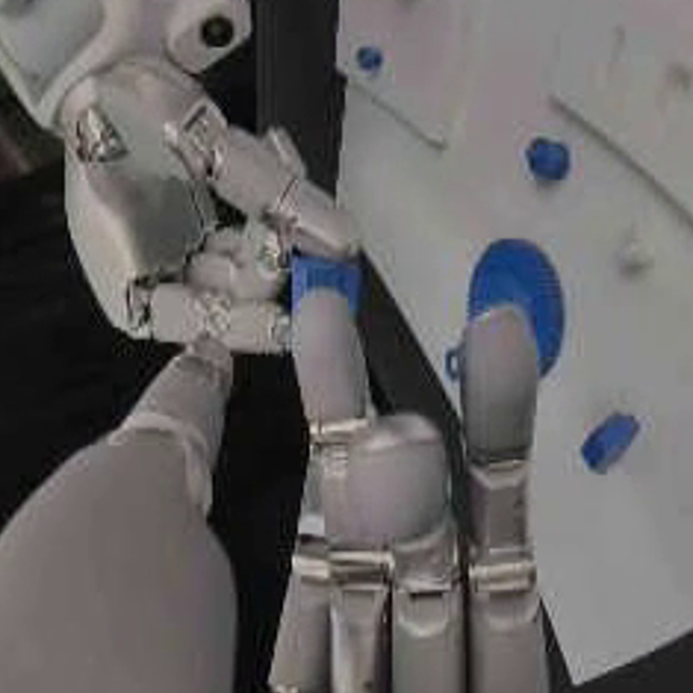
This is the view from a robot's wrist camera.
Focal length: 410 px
Find the difference in distance from the camera, pixel [393, 225] versus pixel [597, 352]. -> It's 14.8 centimetres farther away.
is pixel [45, 420] behind pixel [603, 526] depth-wise
Reply YES or NO. -> YES
Between pixel [78, 373] and pixel [544, 446], which is at greater depth? -> That's pixel [78, 373].
